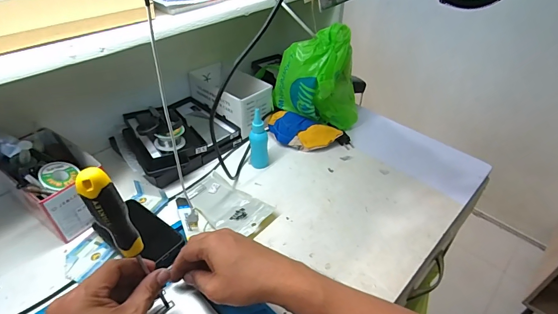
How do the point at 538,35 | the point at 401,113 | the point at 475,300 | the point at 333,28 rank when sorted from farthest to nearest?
the point at 401,113, the point at 475,300, the point at 538,35, the point at 333,28

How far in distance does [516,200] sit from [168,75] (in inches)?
56.92

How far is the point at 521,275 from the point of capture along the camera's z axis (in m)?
1.292

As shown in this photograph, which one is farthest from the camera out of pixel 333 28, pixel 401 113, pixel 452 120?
pixel 401 113

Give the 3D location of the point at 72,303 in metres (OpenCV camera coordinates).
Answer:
(-0.188, 0.134, 0.314)

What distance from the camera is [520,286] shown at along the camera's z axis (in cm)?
126.1

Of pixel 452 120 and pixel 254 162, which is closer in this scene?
pixel 254 162

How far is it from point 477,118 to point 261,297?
1324 mm

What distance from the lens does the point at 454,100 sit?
148.7 cm

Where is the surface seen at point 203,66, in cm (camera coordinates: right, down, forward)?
(-17.6, -21.3, 79.3)

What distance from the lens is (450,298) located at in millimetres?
1293

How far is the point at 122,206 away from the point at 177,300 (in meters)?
0.168

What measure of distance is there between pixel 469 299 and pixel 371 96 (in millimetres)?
1022

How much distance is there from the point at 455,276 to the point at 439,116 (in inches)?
26.64

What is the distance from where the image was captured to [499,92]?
4.116ft

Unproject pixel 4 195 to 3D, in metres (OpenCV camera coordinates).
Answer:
(-0.496, 0.070, 0.623)

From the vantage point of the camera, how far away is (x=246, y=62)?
0.897 meters

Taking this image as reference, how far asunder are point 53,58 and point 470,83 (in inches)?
56.52

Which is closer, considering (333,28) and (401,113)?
(333,28)

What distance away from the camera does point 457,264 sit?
1.310 meters

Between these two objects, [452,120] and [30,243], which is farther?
[452,120]

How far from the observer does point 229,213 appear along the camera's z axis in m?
0.573

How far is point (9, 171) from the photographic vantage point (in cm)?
54.6
